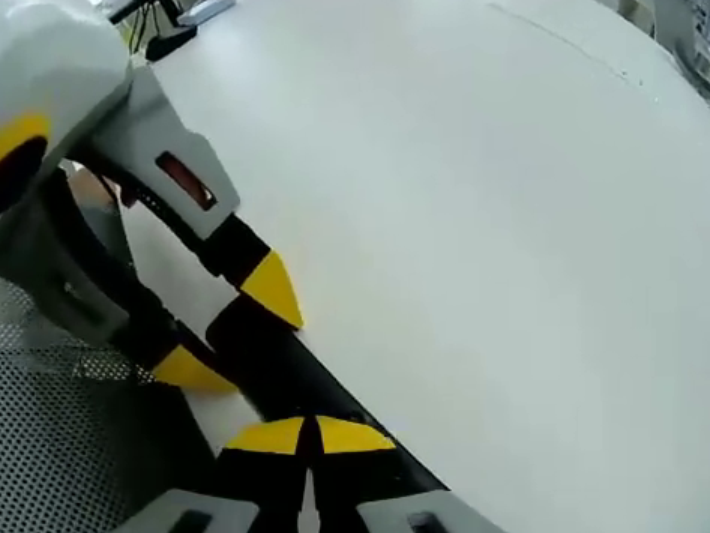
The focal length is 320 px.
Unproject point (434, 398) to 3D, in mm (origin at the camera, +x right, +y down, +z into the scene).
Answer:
(40, 63, 142)

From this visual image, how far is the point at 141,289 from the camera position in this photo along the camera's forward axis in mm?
110

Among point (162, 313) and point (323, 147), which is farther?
point (323, 147)

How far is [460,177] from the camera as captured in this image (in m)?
0.19

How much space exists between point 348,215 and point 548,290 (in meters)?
0.13

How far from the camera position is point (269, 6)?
0.39 metres

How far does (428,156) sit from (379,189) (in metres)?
0.04

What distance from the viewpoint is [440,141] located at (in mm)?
208

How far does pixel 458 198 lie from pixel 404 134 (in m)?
0.07

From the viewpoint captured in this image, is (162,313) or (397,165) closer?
(162,313)

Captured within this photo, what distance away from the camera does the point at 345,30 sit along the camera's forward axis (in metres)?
0.30

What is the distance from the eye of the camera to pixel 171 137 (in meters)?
0.09

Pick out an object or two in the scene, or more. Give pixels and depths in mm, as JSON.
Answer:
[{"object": "remote", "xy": [291, 373], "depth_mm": 144}, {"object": "wide white table", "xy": [508, 215], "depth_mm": 179}]

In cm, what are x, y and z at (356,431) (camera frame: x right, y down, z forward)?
(0.2, 5.4, 9.4)

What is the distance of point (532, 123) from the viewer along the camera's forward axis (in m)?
0.21

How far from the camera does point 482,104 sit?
223 mm

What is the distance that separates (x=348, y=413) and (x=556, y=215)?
0.566 feet

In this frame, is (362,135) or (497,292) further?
(362,135)
